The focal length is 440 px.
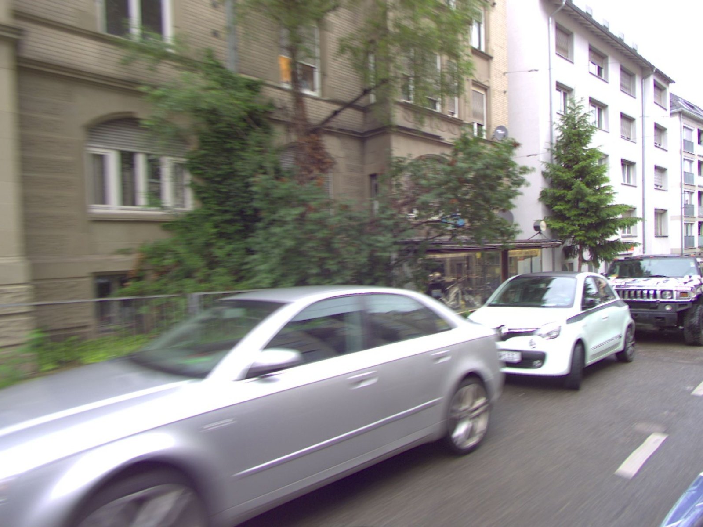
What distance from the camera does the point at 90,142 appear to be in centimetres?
851

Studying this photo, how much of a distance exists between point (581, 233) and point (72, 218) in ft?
62.4

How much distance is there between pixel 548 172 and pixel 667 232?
17.5 m

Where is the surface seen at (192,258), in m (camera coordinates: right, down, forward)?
(-3.02, -0.09, 8.42)

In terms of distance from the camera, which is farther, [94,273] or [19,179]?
[94,273]

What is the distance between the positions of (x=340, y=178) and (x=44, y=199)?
6.97 meters

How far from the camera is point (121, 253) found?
8.79 meters

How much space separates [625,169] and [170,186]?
29237mm

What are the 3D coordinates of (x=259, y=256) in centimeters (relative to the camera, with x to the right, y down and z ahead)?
(-184, -14, 877)

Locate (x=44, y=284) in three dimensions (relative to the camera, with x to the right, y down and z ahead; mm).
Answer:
(-5376, 349, 7808)

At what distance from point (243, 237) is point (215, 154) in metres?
1.90

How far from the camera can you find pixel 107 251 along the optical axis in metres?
8.67

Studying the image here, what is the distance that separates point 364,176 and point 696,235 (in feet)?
134

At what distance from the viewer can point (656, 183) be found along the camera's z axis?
95.1 ft

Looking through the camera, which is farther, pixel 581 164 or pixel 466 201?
pixel 581 164

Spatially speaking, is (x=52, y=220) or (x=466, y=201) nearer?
(x=52, y=220)

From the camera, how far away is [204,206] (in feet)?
31.9

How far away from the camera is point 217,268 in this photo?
8.02m

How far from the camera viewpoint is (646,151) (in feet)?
94.9

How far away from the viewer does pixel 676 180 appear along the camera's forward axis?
1469 inches

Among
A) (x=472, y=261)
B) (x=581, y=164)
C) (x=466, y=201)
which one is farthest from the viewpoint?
(x=581, y=164)

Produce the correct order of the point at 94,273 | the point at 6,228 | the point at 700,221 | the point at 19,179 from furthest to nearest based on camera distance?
the point at 700,221
the point at 94,273
the point at 19,179
the point at 6,228

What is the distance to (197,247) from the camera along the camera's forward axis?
28.4 ft
